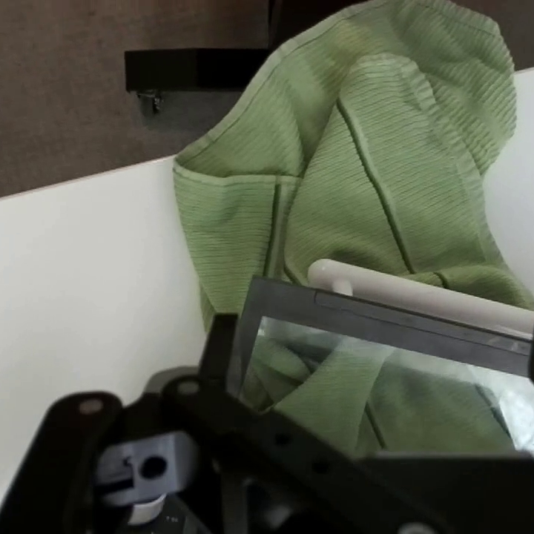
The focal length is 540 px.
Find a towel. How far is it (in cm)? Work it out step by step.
Pixel: (332, 173)
Opposite edges: (175, 161), (498, 152)
Size in pixels = √((498 − 175)² + (161 − 152)²) = 323 px
True size ≈ 23.4 cm
Distance = focal length × true size ÷ size in pixels = 540 × 23.4 ÷ 323 = 39.1 cm
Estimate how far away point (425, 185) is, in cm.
39.3
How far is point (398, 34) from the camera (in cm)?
40.8
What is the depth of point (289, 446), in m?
0.089
